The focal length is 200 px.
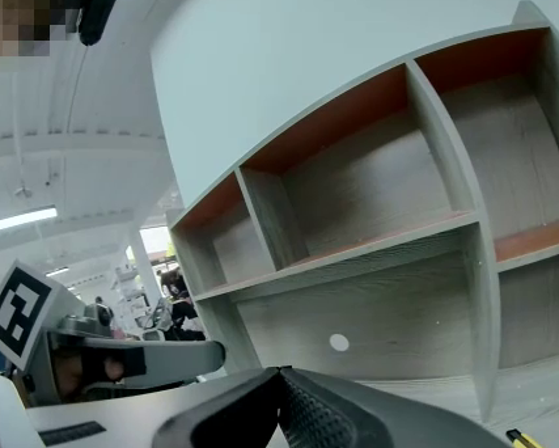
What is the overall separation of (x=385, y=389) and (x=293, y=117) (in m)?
0.58

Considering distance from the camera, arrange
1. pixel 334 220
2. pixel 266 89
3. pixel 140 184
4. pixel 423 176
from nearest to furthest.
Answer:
pixel 423 176 → pixel 334 220 → pixel 266 89 → pixel 140 184

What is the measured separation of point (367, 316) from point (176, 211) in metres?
0.58

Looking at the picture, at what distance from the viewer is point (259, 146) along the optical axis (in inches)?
13.58

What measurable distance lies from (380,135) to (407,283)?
292 mm

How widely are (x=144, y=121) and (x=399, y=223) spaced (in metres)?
2.59

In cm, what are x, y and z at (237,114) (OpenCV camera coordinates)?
(-11.5, -30.9, 53.8)

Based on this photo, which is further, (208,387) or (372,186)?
(372,186)

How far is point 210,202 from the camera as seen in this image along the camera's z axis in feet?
1.56

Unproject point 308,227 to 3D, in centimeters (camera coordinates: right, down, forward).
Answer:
(6.5, 0.6, 45.1)

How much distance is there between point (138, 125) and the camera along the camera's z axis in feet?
6.27

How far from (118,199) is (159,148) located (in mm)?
1299

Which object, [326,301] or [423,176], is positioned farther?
[326,301]

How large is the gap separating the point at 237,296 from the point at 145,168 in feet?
9.16

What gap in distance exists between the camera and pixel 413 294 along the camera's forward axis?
32.9cm

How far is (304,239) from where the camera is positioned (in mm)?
455

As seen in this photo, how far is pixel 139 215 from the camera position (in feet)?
11.20

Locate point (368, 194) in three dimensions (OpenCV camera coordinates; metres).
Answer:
(0.174, -0.062, 0.377)

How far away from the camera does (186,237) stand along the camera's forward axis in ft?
1.83

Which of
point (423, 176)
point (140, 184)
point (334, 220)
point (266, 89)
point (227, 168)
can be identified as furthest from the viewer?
point (140, 184)

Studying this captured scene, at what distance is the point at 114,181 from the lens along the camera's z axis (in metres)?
2.38

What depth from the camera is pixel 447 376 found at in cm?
26.8

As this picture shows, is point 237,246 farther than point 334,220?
Yes
